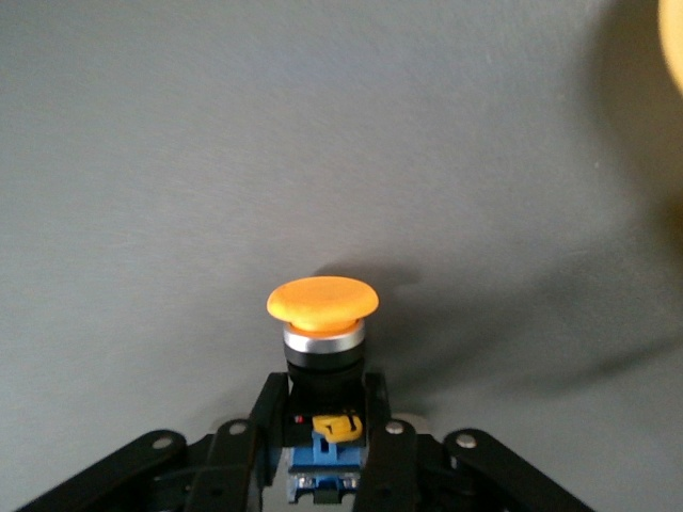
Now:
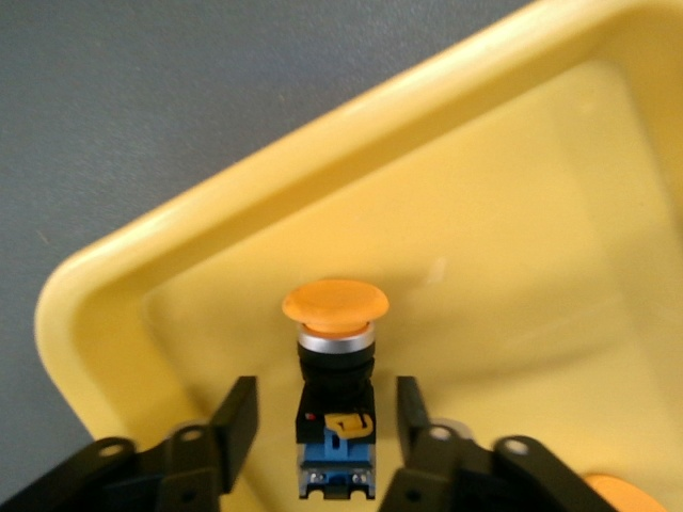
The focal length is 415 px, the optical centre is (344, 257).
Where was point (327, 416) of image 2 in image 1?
moved
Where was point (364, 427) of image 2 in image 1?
moved
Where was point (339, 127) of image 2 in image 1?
out of view
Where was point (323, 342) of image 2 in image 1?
moved
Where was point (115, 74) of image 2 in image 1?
out of view
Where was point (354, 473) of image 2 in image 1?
moved
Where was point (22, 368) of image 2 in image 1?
[491, 163]
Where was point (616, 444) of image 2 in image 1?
out of view
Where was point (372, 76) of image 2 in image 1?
out of view
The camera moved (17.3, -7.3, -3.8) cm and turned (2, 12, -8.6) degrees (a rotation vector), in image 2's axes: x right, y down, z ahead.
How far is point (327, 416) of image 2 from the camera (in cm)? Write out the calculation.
Same point in image 1: it moved, so can't triangulate
Depth: about 14.6 cm
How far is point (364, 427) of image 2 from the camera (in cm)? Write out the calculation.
Same point in image 1: it moved, so can't triangulate
Depth: about 14.5 cm
